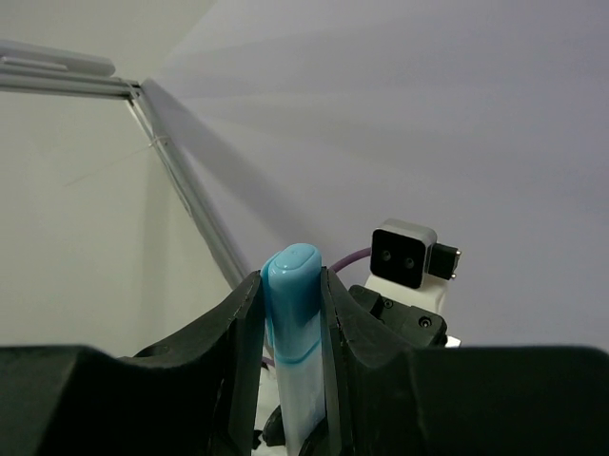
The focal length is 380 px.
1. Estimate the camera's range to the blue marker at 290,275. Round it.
It's about 13 cm away.
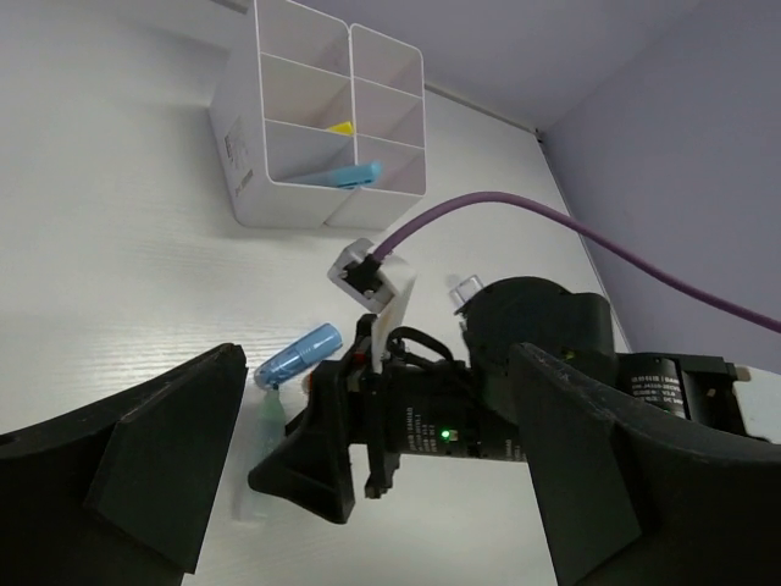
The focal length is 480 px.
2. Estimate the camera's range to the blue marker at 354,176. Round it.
It's about 43 cm away.
